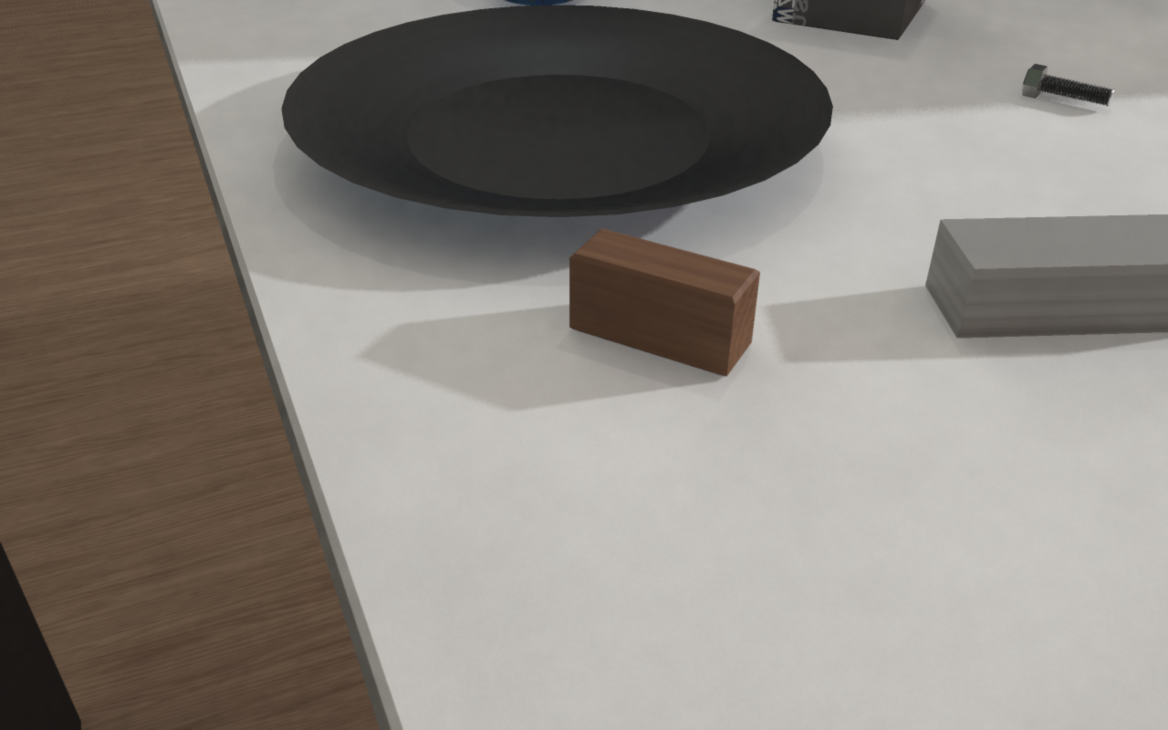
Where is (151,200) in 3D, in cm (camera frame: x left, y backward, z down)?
(84.4, -205.9, -32.1)

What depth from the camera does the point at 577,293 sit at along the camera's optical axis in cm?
30.6

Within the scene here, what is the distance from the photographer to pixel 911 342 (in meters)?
0.312

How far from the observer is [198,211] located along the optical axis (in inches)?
79.69

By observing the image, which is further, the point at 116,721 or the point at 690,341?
the point at 116,721

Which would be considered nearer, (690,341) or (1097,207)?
(690,341)

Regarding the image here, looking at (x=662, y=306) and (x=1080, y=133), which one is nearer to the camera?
(x=662, y=306)

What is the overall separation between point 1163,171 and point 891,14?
0.166 m

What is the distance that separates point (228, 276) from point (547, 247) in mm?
1597

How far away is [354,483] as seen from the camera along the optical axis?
26.1 centimetres

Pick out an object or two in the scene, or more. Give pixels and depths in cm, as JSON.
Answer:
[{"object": "bolt", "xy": [1063, 87], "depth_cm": 45.6}]

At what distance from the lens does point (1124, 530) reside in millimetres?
249

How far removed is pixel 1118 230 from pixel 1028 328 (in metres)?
0.042

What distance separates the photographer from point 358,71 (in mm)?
443

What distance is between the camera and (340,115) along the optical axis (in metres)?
0.411

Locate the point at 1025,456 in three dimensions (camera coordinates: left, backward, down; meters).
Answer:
(-0.113, -0.270, 0.023)

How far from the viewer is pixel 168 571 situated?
127.7 cm

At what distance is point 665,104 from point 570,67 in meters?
0.056
